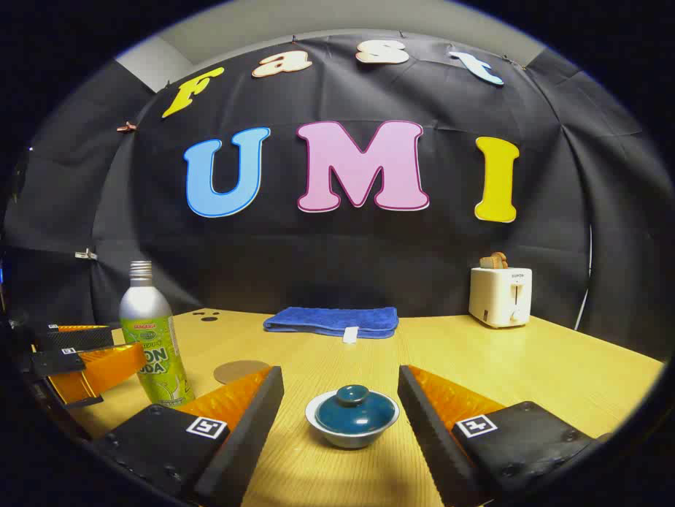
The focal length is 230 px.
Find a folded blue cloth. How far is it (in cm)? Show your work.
Pixel: (332, 322)
Edges: (263, 324), (398, 324)
Size in the image = 398 - 263 = 135 px
True size: about 36.6 cm
Distance = focal length * true size / size in the image = 230 * 36.6 / 135 = 62.4 cm
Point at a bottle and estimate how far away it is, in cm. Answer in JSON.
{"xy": [152, 340], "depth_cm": 17.4}
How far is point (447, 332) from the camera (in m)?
0.543
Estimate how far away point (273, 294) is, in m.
0.753
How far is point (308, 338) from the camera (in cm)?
54.9
